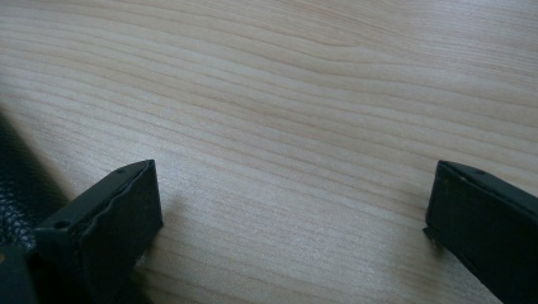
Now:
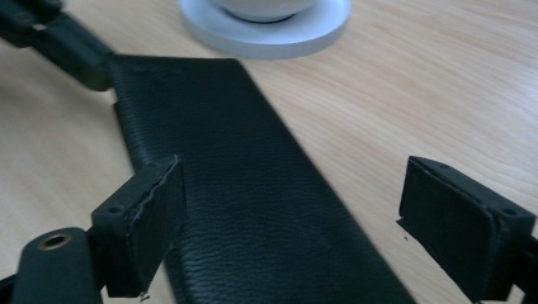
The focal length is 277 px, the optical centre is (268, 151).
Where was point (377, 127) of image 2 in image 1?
[160, 47]
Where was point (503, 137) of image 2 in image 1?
[341, 11]
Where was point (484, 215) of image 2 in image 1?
on the gripper
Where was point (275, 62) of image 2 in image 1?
out of view
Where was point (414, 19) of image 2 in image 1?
out of view
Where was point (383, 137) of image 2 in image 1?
[168, 59]
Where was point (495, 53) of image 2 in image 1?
out of view
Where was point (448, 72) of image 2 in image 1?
out of view
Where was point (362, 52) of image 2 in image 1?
out of view
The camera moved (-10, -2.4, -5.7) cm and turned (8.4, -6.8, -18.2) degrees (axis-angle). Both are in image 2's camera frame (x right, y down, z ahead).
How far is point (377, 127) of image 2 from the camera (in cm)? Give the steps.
In image 1: (160, 47)
Lens distortion: small
Without the rotation = (160, 47) rotated by (-8.4, 6.8, 18.2) degrees = (228, 72)
Disparity in x = 228 - 377 = -149 px
Pixels from centre = 228 - 268 = -40 px
Depth = (focal length * move right - pixels from centre * move ahead) / disparity = (277 * (-10) - (-40) * (-5.7)) / (-149) = (-2770 - 228) / (-149) = -2998 / (-149) = 20.1 cm
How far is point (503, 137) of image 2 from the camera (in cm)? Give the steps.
In image 1: (341, 11)
Lens distortion: small
Without the rotation = (341, 11) rotated by (-8.4, 6.8, 18.2) degrees = (406, 87)
Disparity in x = 406 - 503 = -97 px
Pixels from centre = 406 - 268 = 138 px
Depth = (focal length * move right - pixels from centre * move ahead) / disparity = (277 * (-10) - 138 * (-5.7)) / (-97) = (-2770 - (-786.6)) / (-97) = -1983.4 / (-97) = 20.4 cm
